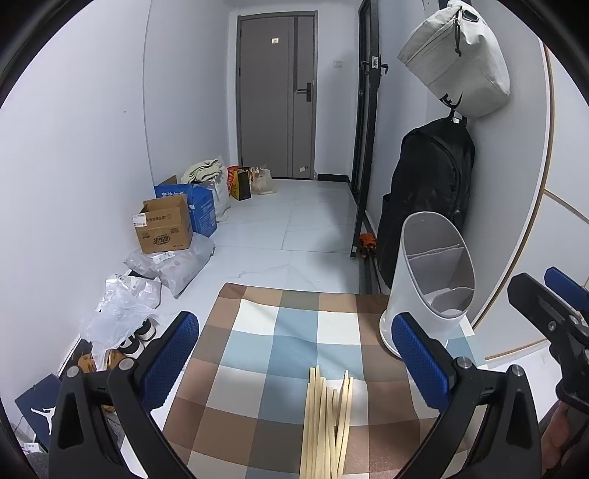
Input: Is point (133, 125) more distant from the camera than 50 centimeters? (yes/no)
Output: yes
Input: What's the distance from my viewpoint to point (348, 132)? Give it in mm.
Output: About 2081 millimeters from the camera.
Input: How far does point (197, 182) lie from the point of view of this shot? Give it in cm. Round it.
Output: 126 centimeters from the camera.
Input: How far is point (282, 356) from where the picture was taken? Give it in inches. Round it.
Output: Depth: 11 inches.
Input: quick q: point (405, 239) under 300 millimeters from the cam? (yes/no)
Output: yes
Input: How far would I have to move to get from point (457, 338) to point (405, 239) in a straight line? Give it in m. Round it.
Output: 0.21 meters or so.
